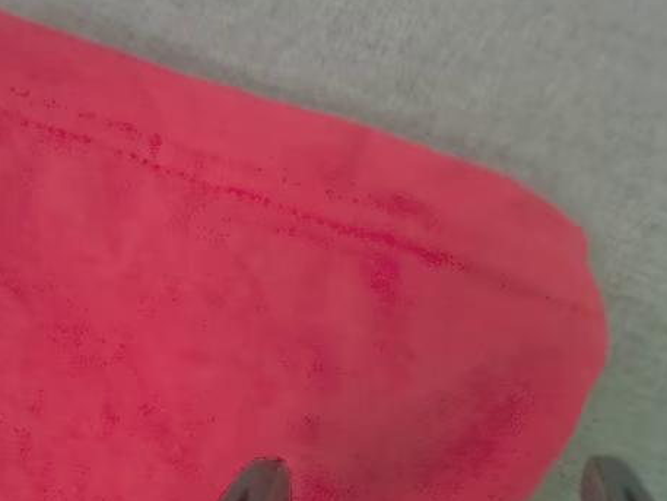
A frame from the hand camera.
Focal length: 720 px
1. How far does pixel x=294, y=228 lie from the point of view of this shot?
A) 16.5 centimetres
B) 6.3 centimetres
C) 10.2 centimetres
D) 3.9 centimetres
A)
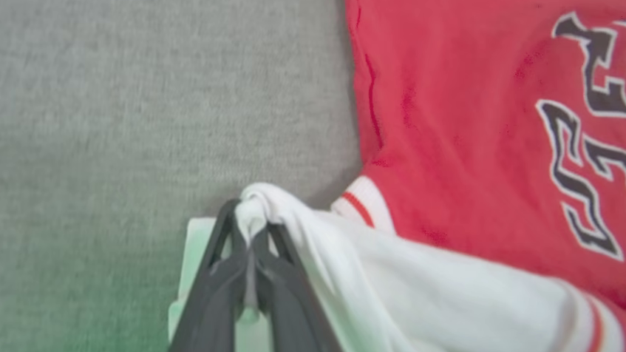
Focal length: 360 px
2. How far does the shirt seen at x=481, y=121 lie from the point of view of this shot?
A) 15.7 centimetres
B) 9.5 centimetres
A)
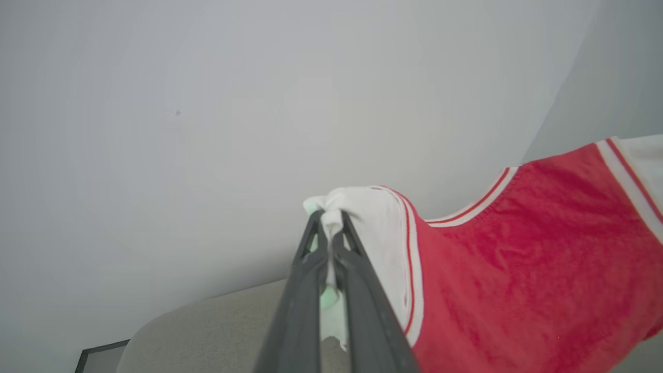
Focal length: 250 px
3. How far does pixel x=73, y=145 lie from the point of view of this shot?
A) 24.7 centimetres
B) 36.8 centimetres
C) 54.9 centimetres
B)
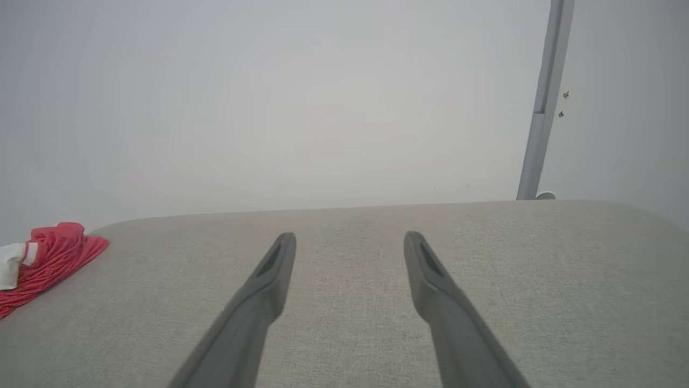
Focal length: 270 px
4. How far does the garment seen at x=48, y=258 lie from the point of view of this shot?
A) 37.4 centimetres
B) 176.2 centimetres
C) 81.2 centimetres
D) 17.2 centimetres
A)
